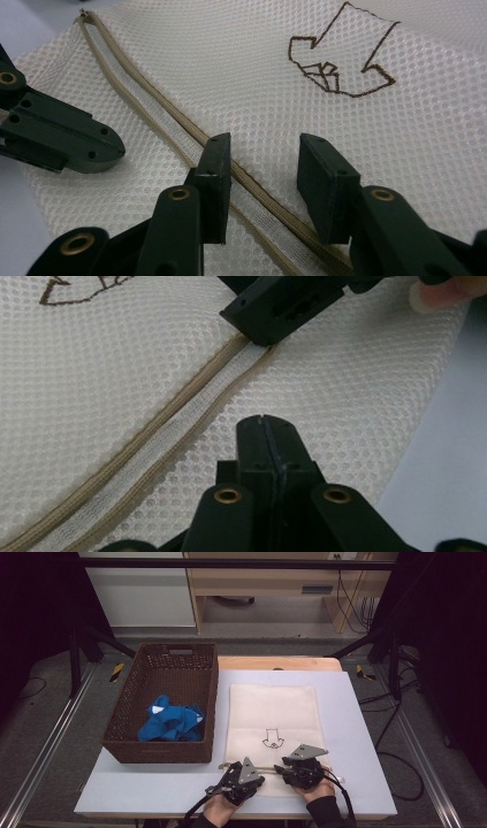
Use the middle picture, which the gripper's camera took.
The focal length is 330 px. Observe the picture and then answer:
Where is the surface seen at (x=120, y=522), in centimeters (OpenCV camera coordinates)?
(-3.8, 3.4, 9.8)

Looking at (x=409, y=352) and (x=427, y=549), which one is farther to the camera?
(x=409, y=352)

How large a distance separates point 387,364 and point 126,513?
0.369ft

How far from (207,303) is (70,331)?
6.0cm

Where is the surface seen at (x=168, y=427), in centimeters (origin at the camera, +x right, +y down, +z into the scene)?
(-2.7, 0.5, 11.5)

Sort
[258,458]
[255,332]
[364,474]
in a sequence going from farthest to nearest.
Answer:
1. [255,332]
2. [364,474]
3. [258,458]

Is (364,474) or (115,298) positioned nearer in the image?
(364,474)

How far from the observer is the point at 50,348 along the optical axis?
13.2 centimetres

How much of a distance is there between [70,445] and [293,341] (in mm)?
96

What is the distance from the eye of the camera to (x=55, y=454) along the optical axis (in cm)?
10.7

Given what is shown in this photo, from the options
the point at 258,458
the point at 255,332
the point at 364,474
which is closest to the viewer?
the point at 258,458

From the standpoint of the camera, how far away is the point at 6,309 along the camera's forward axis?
0.139 metres

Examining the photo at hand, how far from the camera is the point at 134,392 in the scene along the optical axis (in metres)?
0.121

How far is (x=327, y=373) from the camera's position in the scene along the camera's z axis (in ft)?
0.441

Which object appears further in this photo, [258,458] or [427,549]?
[427,549]

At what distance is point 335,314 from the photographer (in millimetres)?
149

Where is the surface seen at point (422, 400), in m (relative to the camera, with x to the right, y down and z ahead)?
(0.067, -0.005, 0.126)

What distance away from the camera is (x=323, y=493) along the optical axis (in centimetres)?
6.7

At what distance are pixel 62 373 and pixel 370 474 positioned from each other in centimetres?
11.9

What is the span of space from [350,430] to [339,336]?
46 millimetres

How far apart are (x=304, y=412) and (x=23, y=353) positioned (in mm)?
115

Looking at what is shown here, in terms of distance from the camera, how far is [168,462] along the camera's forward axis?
0.110 m

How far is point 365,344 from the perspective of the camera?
140mm
